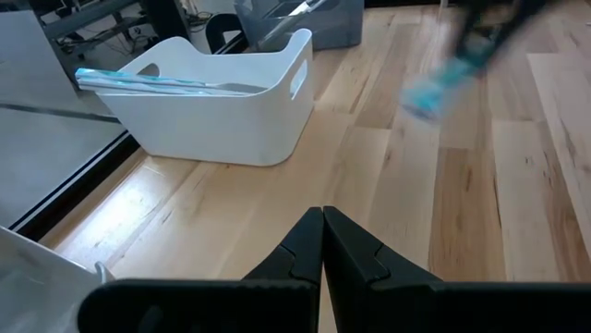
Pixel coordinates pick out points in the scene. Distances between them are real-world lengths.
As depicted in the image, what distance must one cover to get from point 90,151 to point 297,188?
2.265 meters

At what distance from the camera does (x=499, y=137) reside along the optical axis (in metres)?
0.263

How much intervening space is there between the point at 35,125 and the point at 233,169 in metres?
3.057

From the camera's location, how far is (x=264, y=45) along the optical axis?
487 millimetres

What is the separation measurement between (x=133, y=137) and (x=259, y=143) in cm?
17.5

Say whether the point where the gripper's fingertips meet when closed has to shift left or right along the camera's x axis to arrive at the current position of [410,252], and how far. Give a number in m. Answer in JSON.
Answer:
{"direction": "right", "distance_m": 0.066}

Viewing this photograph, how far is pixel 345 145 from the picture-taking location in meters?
0.291

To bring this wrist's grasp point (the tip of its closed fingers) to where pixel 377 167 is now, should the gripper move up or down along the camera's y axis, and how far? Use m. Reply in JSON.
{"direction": "up", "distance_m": 0.021}

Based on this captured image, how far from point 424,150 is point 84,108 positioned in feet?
9.930

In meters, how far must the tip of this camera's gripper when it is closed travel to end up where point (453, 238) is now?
0.136

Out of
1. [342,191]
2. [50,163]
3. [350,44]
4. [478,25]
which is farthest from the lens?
[50,163]

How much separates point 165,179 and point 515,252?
295 mm

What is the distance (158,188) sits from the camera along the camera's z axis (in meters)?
0.292

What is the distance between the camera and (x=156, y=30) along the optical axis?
325.3cm

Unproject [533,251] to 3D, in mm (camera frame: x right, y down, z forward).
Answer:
(148, 51, 186)

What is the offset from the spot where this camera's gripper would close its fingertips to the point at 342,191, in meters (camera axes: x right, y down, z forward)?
(0.027, -0.001, 0.139)

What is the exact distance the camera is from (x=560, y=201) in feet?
0.681

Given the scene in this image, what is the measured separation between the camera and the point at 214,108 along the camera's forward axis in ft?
0.807

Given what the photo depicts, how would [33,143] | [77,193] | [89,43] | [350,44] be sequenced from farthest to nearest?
1. [89,43]
2. [33,143]
3. [350,44]
4. [77,193]

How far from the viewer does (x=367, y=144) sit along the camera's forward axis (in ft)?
0.940

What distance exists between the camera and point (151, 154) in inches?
12.99

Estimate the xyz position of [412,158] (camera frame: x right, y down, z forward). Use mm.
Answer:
(101, -10, 263)

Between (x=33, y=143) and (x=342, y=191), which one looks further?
(x=33, y=143)

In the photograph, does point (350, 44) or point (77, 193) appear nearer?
point (77, 193)

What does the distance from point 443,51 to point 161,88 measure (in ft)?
1.161

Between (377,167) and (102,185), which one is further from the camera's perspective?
(102,185)

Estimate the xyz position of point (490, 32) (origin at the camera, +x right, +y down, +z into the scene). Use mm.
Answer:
(100, -71, 154)
